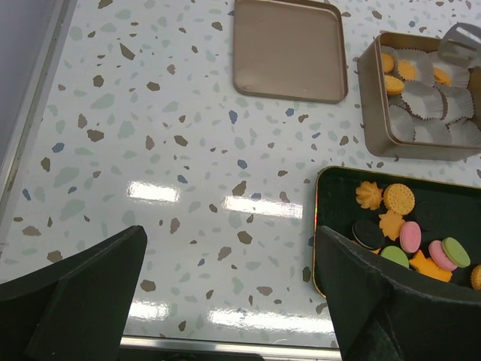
Input: What sign is the dark round at [368, 233]'s horizontal offset from centre if leftward counts as positive, negative or positive?
Output: Negative.
Input: If the dark round at [368, 233] were dragged vertically to the bottom of the photo, would the bottom-right quarter contain it?
Output: Yes.
